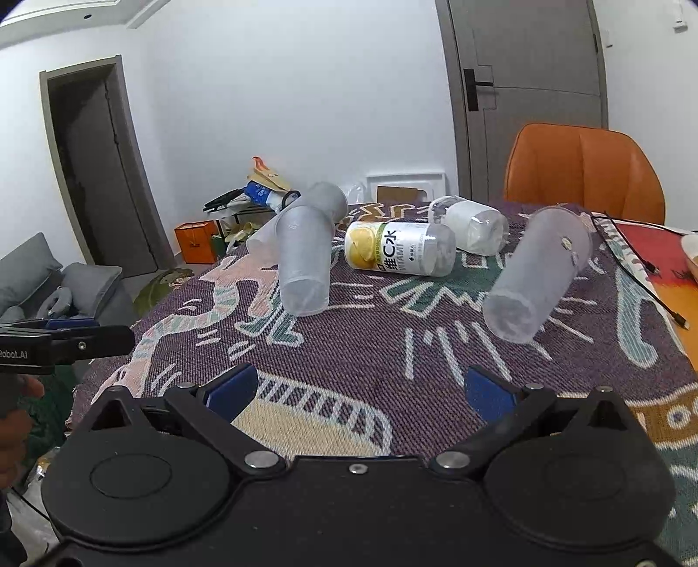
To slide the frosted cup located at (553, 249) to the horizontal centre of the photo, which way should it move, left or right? left
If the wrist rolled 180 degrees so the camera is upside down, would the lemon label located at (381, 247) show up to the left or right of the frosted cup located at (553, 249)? right
